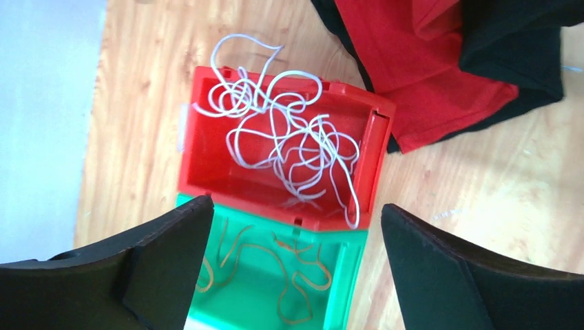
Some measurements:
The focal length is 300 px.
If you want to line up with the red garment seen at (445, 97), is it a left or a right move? right
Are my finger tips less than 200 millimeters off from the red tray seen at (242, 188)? yes
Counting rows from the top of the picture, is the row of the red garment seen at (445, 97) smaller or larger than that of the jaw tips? smaller
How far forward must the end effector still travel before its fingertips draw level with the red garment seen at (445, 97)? 141 millimeters
